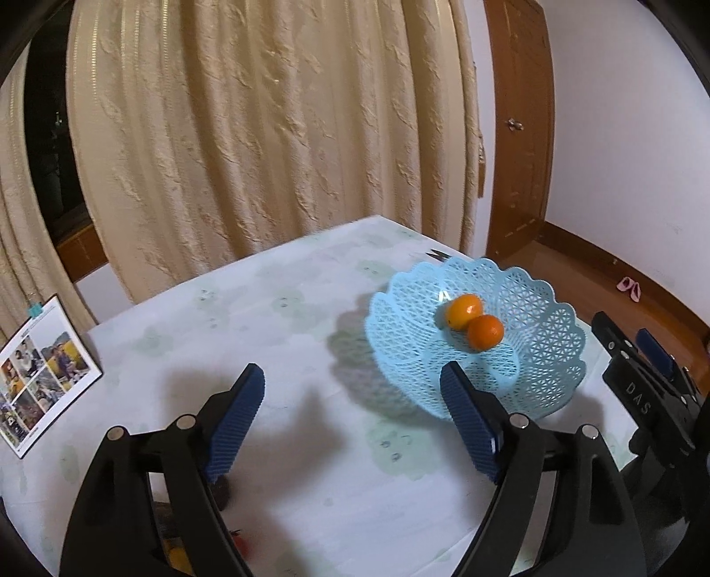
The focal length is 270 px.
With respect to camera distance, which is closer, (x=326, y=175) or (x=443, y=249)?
(x=443, y=249)

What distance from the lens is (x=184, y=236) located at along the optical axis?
49.4 cm

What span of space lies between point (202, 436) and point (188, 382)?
0.249 metres

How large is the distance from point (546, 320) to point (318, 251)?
0.364 m

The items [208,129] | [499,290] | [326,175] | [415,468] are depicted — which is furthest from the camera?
[326,175]

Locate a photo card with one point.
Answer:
(40,364)

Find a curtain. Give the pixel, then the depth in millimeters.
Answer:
(266, 133), 555 millimeters

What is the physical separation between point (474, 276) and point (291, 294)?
24.1 cm

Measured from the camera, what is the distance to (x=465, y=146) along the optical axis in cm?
79.0

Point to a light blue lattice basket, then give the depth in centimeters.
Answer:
[546, 364], 20.9 centimeters

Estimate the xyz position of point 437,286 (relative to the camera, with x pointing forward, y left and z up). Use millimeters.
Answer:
(307, -99, 7)

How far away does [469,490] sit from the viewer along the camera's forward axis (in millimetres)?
152

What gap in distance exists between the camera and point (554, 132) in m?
1.447

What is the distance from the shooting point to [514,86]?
1.005 metres

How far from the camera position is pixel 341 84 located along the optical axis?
0.583m

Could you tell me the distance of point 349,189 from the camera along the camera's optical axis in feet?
2.550

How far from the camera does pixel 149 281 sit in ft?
1.804

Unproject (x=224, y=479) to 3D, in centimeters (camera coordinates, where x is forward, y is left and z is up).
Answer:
(17.3, 10.9, -15.9)

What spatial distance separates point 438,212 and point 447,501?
88.9 cm

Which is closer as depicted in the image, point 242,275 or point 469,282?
point 469,282
